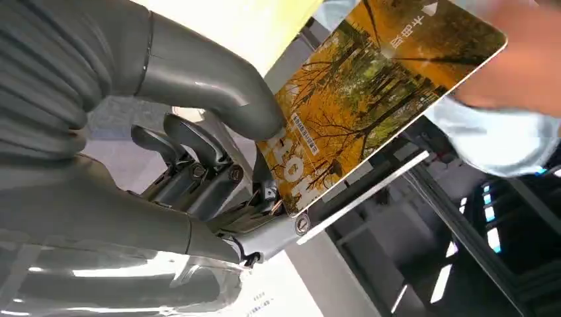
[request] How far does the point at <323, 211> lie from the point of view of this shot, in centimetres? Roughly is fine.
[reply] Close to 96 cm.
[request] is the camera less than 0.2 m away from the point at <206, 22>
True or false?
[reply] False.
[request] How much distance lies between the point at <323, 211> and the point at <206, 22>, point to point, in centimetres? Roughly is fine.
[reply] It comes to 70 cm.
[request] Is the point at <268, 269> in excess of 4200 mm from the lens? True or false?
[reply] False.
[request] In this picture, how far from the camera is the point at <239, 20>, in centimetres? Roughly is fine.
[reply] Maybe 46 cm.
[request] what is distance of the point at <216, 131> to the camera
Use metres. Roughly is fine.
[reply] The camera is 1.51 m from the point at <216, 131>.
